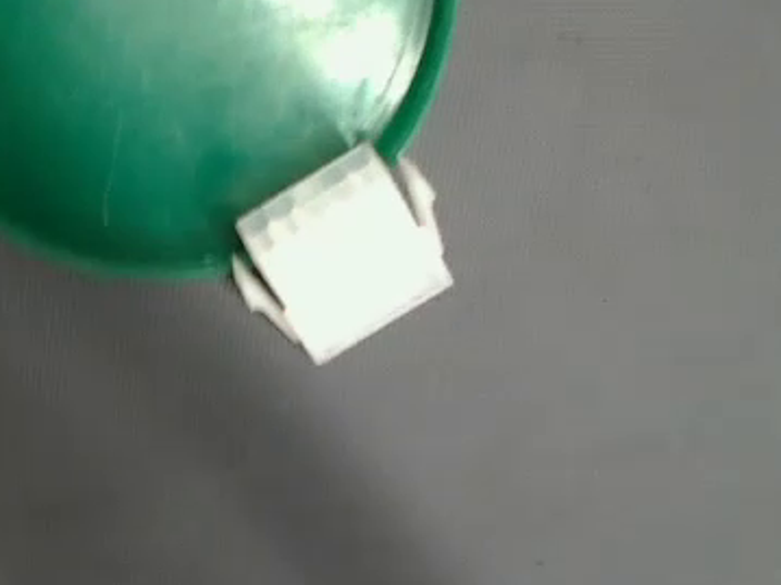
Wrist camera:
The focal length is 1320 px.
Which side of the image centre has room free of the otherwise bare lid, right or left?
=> right
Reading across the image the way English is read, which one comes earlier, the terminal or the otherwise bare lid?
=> the otherwise bare lid
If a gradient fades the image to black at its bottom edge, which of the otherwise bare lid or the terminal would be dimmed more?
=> the terminal
